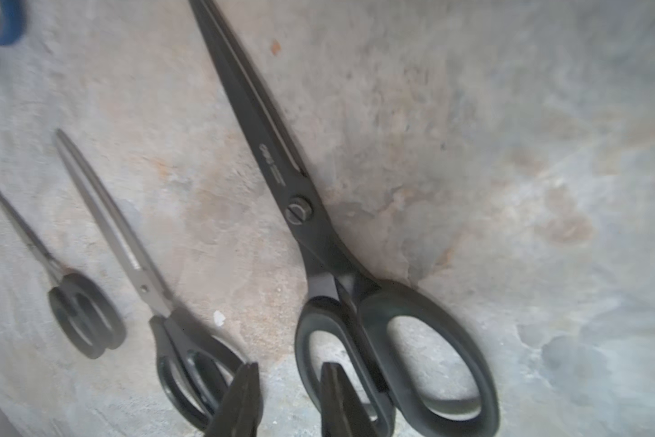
Question: To start with the leftmost of the two items in the image, which should the arm pick up, the broad bright blade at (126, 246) or the black-handled steel scissors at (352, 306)? Return JSON.
Answer: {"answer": "the broad bright blade"}

Question: If the image were flipped left-to-right, on which side of the black-handled steel scissors would the broad bright blade be, right or left? Return JSON.
Answer: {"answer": "right"}

